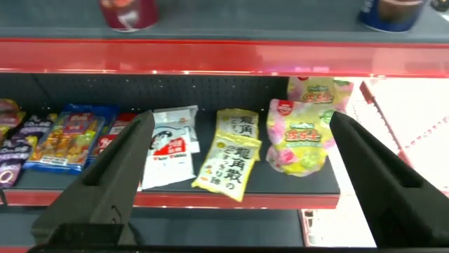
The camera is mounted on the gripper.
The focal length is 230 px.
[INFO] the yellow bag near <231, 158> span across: 5 inches
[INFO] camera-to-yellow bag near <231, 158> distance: 25 inches
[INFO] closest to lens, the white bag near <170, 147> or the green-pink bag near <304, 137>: The green-pink bag
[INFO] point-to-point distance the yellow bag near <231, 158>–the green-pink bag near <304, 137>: 8 inches
